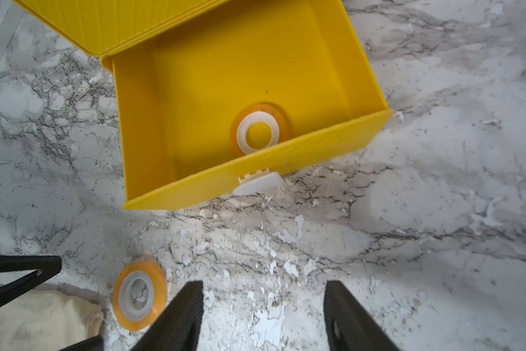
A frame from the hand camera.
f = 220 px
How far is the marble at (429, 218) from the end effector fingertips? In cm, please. Roughly 14.4 centimeters
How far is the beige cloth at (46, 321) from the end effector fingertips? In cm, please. Roughly 25.7 centimeters
